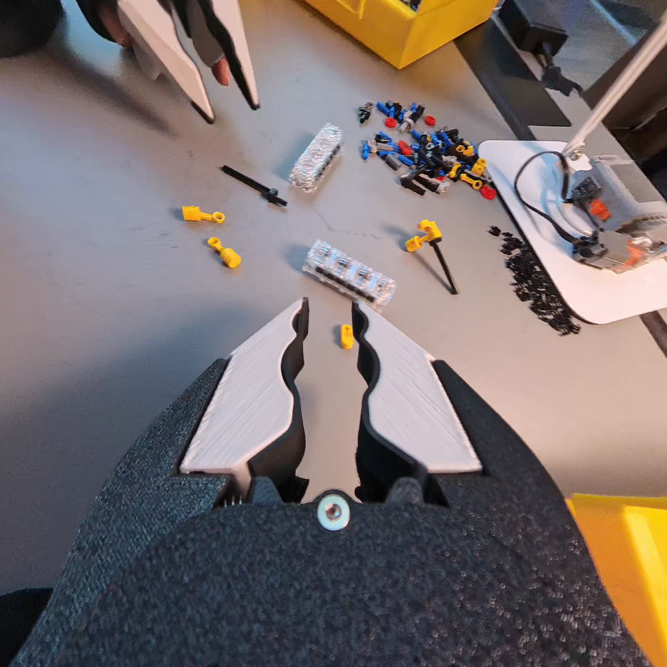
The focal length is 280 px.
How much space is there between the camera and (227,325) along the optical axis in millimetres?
182

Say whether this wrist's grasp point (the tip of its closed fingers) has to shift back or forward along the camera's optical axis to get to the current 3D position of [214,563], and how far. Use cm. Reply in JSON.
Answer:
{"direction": "back", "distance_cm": 10.7}

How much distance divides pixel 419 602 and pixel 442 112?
0.42 m

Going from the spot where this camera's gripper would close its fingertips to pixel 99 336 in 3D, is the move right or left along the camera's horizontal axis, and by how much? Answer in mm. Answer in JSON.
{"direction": "left", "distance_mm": 137}

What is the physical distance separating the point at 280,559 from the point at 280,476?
0.093 ft

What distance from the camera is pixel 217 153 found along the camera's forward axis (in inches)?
9.15

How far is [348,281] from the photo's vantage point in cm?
19.6

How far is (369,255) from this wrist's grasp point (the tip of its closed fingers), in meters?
0.09

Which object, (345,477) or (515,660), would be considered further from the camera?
(345,477)

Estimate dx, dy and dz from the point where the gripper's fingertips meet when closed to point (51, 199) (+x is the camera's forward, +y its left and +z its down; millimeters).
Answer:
(35, 188, -75)

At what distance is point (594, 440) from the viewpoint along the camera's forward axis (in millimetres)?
207

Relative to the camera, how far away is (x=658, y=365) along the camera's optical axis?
0.25m

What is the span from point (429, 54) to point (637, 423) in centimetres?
47.3

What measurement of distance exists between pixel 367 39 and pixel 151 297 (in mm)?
385

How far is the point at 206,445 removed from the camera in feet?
0.22

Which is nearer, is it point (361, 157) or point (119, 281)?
point (119, 281)

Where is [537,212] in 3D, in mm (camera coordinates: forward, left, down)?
(274, -200, -119)

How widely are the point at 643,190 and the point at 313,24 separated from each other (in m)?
0.40

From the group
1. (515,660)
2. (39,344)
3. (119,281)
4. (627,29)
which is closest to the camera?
(515,660)

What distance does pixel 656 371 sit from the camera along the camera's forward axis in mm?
245

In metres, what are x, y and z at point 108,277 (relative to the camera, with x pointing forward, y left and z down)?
(0.177, 0.142, -0.036)

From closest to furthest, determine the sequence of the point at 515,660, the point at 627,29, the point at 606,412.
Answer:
the point at 515,660
the point at 606,412
the point at 627,29

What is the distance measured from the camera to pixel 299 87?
0.29 metres

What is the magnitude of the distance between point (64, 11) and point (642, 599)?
0.57 meters

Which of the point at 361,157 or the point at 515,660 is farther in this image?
the point at 361,157

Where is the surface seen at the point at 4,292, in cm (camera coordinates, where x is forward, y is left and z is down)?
(16.1, 18.9, -2.4)

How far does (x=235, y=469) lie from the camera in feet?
0.21
